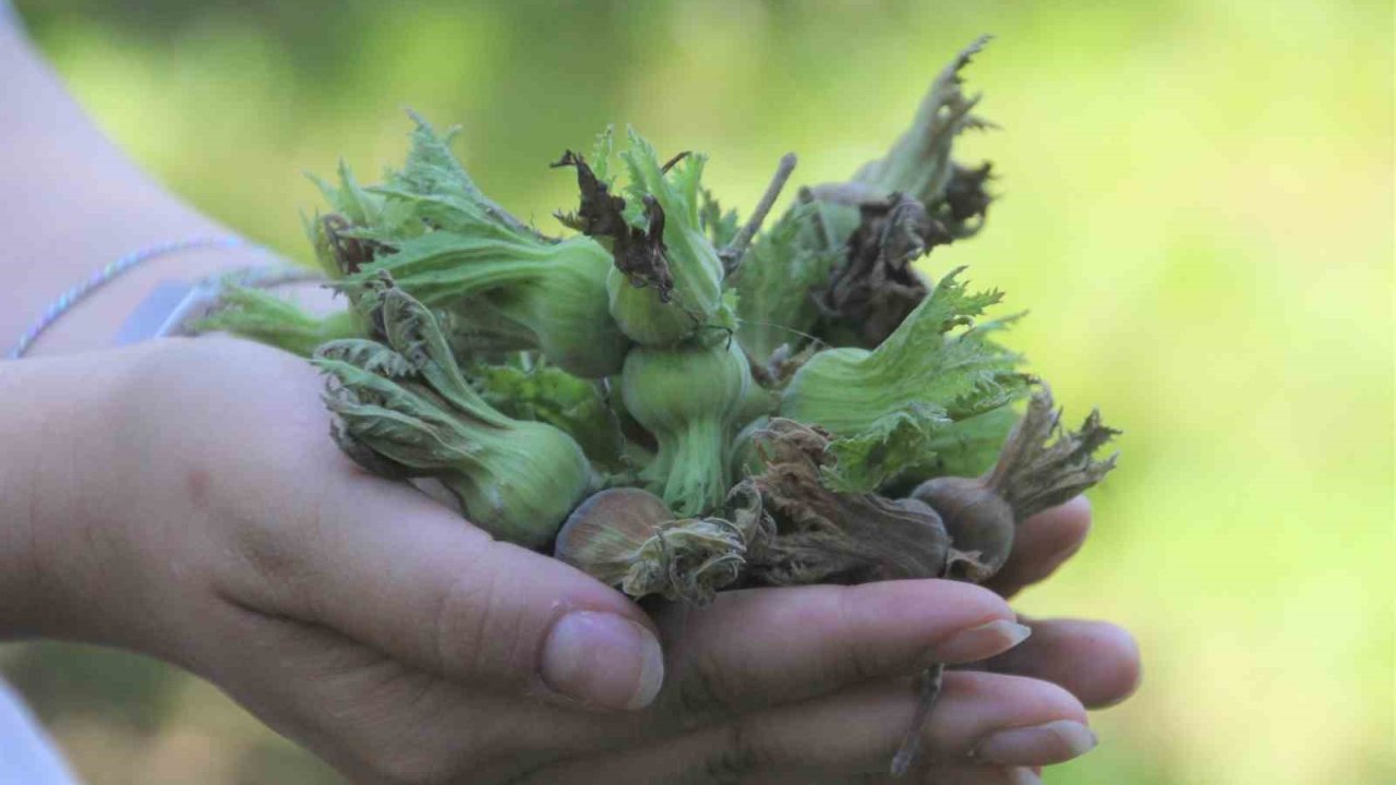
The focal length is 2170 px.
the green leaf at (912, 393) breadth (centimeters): 2.0
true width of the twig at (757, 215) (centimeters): 0.2
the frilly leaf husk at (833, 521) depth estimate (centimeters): 29.7
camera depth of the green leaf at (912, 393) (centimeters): 29.5
